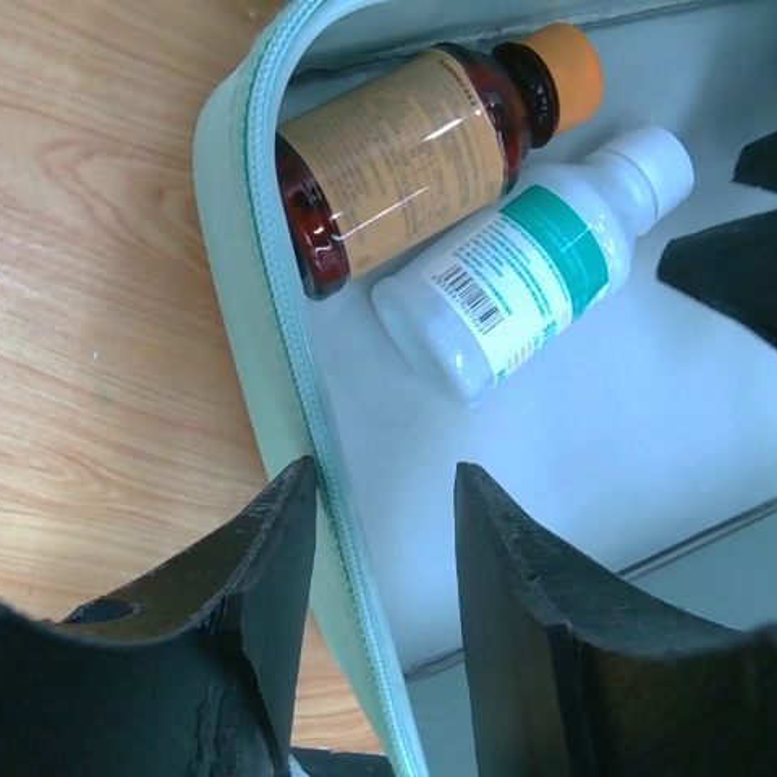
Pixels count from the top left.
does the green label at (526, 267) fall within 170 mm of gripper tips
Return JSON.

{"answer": true}

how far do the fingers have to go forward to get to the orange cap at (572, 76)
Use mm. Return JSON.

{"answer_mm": 106}

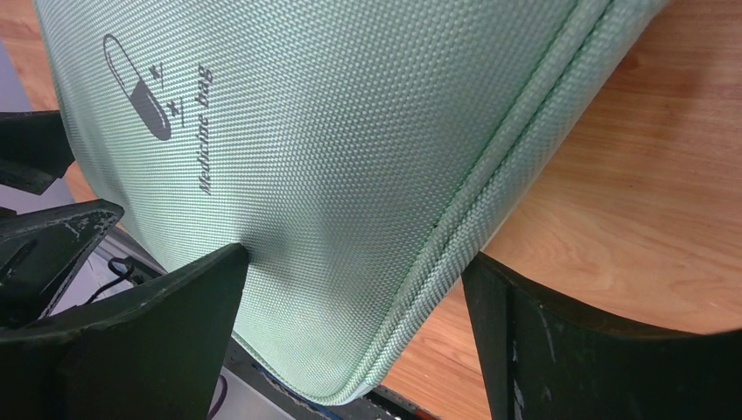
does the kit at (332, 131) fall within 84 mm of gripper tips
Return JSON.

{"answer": true}

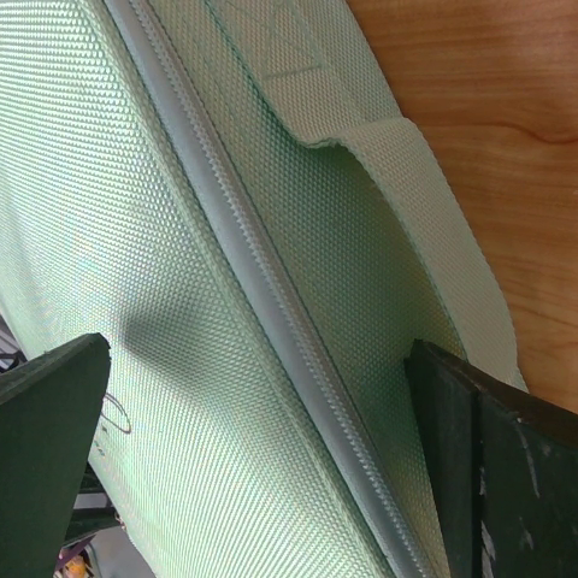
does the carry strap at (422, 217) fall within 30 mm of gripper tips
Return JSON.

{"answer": false}

